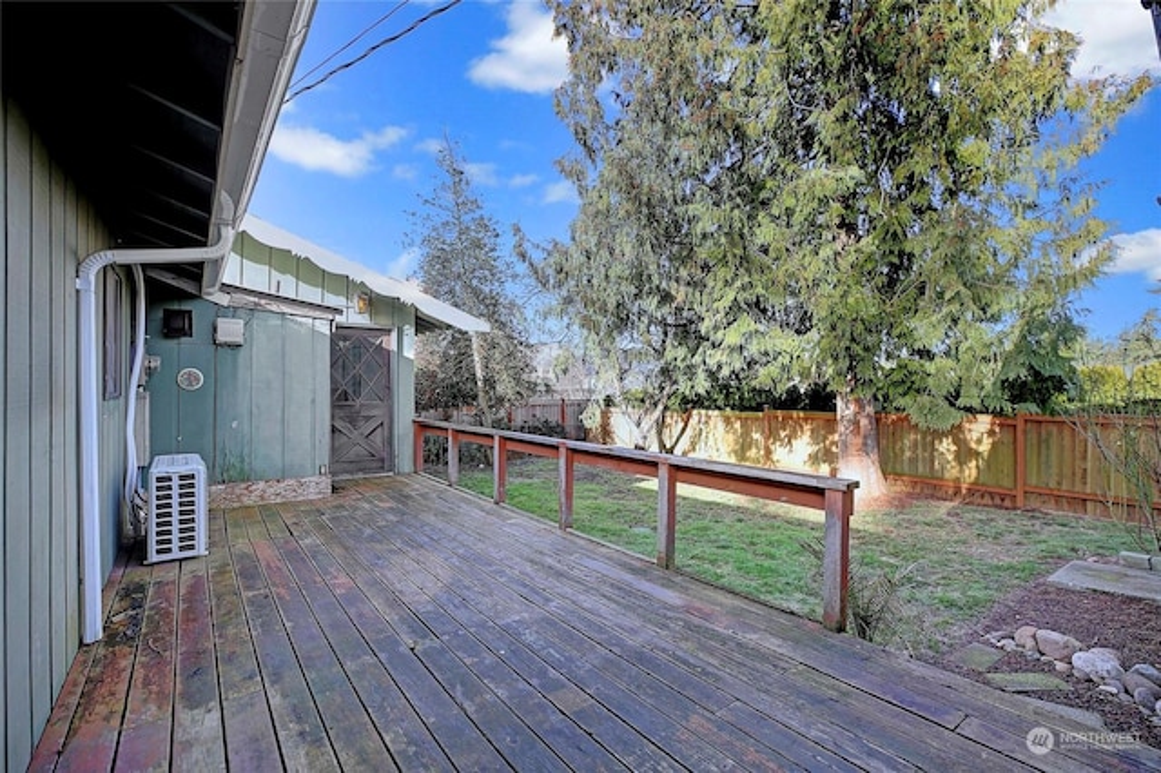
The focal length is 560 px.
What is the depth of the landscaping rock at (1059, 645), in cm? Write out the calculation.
Endpoints: (1035, 632), (1083, 648)
Physical size: about 28.9 cm
Size in the image = sqrt((1083 - 1035)^2 + (648 - 632)^2) = 51 px
Depth = focal length * physical size / size in the image = 560 * 28.9 / 51 = 317.3 cm
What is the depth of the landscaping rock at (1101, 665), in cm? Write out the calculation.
Endpoints: (1072, 666), (1122, 666)
Physical size: about 26.8 cm
Size in the image = 1122 - 1072 = 50 px
Depth = focal length * physical size / size in the image = 560 * 26.8 / 50 = 300.2 cm
